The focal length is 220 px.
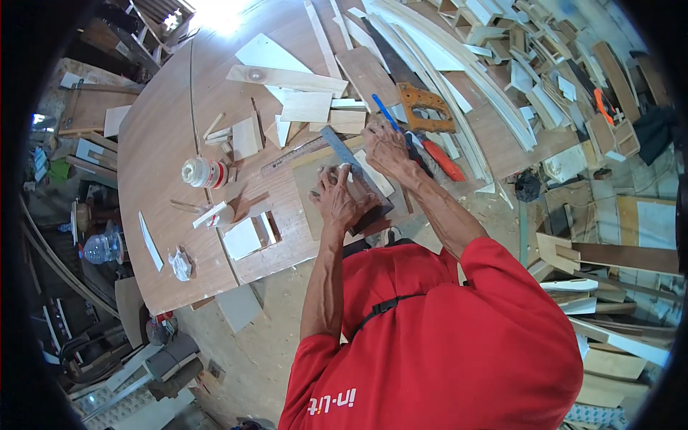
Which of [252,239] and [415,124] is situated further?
[252,239]

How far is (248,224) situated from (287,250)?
0.122 metres

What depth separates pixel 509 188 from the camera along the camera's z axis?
118.3cm

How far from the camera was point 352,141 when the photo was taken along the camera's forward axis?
501 millimetres

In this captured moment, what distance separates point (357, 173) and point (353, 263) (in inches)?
9.76

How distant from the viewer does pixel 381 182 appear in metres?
0.495

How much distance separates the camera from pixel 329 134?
1.650ft

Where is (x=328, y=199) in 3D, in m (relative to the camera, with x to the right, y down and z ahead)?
(-0.056, -0.047, 0.450)

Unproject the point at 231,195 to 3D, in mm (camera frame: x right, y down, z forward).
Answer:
(-363, -78, 565)

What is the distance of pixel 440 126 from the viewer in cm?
43.6

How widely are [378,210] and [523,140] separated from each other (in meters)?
0.454

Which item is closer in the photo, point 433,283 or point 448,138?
point 433,283

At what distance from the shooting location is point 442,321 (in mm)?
235

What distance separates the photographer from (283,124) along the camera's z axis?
1.705 feet

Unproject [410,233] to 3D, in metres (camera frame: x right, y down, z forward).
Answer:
(0.326, 0.063, 1.289)

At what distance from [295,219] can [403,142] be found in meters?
0.320

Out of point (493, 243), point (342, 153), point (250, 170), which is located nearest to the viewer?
point (493, 243)

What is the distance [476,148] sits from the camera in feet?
1.516

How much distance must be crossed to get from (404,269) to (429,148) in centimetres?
28.5

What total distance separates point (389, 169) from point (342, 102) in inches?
9.23

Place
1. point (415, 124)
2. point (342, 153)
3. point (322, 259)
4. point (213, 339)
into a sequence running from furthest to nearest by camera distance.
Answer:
point (213, 339) > point (342, 153) > point (415, 124) > point (322, 259)

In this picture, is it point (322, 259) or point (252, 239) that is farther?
point (252, 239)

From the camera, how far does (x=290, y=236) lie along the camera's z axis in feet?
1.817
